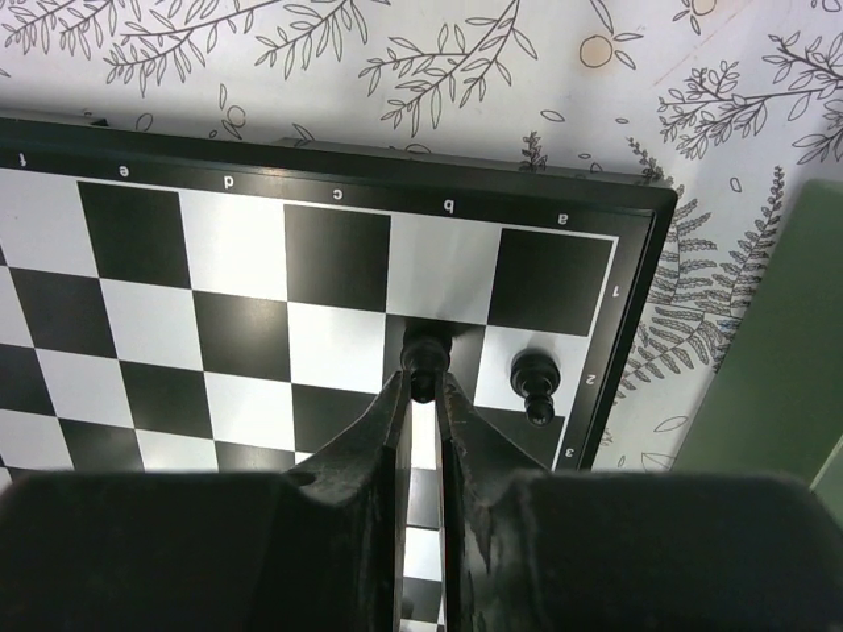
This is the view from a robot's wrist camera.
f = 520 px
what is distance of the black pawn @ (534,378) to the camera
Tell me briefly.
Answer: Somewhere near 15.9 cm.
How wide is the black pawn @ (534,378), for grasping purposes? Tell me briefly.
Answer: Probably around 1.4 cm.
